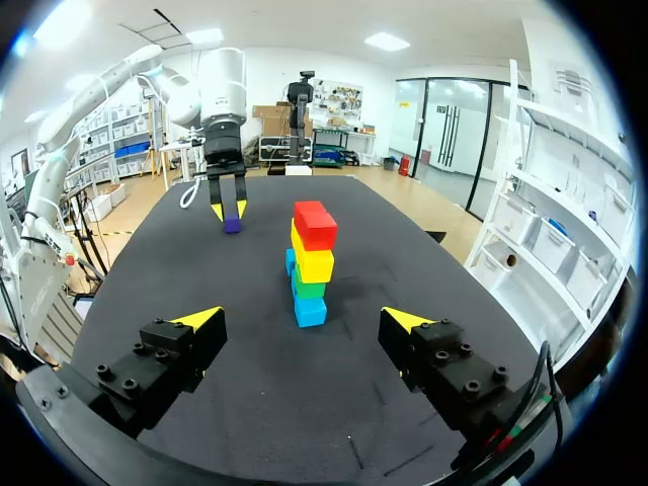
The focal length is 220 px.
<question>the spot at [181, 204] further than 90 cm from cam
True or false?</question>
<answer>False</answer>
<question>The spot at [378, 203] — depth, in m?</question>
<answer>~0.594 m</answer>
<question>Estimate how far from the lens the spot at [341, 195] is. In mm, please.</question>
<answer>~610 mm</answer>
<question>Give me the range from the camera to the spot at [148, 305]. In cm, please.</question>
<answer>~22.3 cm</answer>
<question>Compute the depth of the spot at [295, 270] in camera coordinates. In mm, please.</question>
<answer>~259 mm</answer>
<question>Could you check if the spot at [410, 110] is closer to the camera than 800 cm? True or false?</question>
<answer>True</answer>
